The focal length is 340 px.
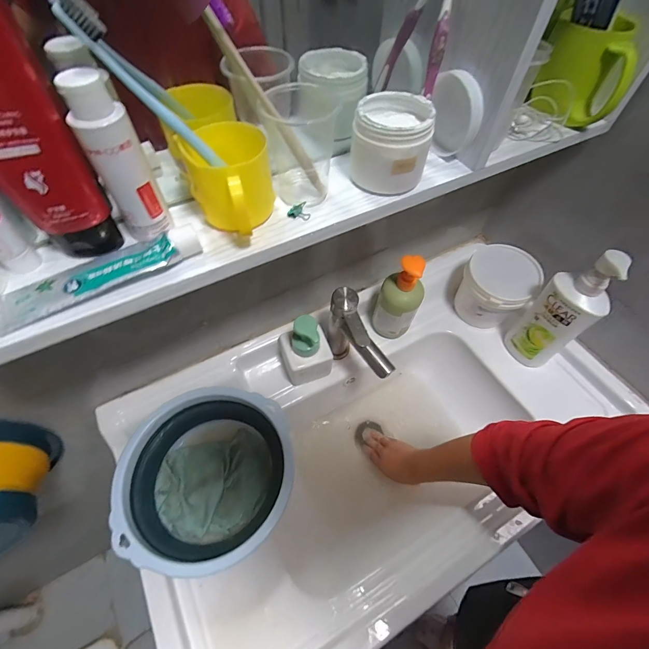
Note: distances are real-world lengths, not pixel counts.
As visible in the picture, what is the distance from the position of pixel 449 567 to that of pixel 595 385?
0.41m

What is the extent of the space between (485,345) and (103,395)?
686mm

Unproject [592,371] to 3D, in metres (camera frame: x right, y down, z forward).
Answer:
(0.478, 0.085, 0.611)

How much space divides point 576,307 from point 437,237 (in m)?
0.31

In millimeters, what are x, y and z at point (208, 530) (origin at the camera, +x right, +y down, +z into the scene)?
(-164, 290, 484)

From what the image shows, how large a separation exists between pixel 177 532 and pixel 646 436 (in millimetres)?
534

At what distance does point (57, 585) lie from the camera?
1102mm

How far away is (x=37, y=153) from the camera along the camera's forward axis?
23.3 centimetres

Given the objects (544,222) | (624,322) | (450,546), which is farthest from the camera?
(544,222)

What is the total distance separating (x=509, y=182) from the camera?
588 mm

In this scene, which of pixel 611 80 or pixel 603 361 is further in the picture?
pixel 603 361

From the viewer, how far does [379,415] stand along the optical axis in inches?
28.45

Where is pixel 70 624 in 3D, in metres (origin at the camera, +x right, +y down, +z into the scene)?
(-0.783, 0.927, 1.059)

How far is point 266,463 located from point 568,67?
24.94 inches

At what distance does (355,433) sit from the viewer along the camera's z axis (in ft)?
2.32

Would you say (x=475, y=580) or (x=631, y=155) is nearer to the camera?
(x=475, y=580)

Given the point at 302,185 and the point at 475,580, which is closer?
the point at 302,185

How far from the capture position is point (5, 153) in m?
0.23

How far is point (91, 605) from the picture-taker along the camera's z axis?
1111mm

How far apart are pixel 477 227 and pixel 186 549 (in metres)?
0.76

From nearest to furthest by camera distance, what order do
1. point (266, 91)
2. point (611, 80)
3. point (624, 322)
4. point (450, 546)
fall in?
point (266, 91) < point (611, 80) < point (450, 546) < point (624, 322)

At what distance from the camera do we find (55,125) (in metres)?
0.23

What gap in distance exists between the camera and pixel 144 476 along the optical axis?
0.48m
